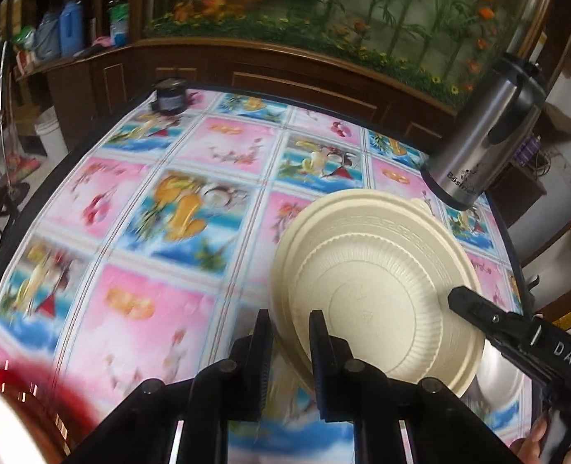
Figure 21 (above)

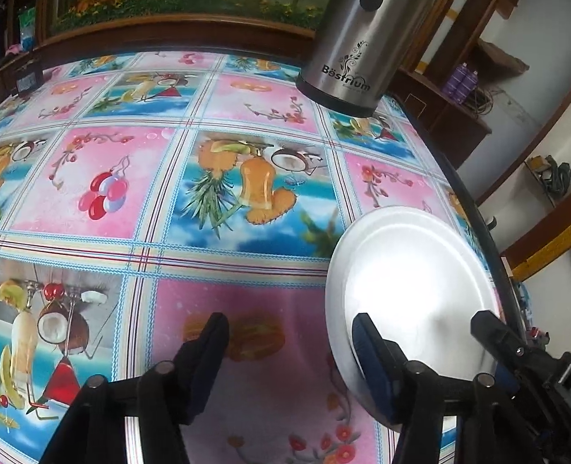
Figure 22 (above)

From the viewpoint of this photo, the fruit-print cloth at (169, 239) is 145 millimeters away.
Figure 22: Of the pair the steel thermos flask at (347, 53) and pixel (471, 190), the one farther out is pixel (471, 190).
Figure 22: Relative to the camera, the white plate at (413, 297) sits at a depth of 149 millimeters.
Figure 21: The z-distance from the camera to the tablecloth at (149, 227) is 247 millimeters.
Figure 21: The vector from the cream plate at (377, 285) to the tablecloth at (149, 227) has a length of 228 millimeters.
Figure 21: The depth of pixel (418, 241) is 167 millimeters.
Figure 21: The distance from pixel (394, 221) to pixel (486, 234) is 370 millimeters.
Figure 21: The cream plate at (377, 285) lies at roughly 175 millimeters from the camera.
